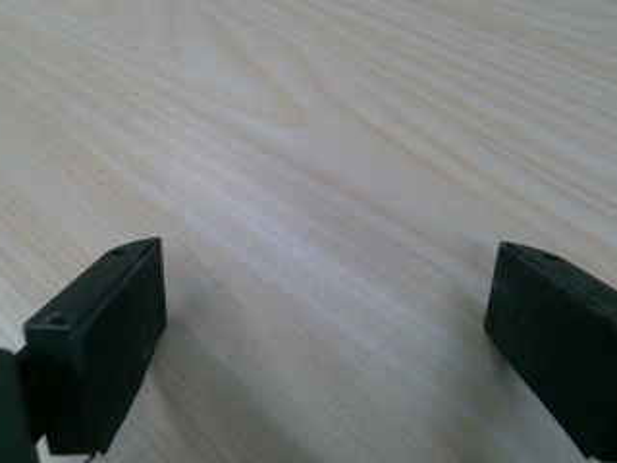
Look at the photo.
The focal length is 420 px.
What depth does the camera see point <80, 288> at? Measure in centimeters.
6.4 centimeters
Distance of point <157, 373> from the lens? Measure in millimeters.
99 millimeters
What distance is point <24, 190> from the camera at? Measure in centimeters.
12.0 centimeters
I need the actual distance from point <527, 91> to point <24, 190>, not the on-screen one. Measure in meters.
0.167 meters
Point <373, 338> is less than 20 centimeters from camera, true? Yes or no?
yes
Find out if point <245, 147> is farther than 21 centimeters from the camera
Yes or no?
no
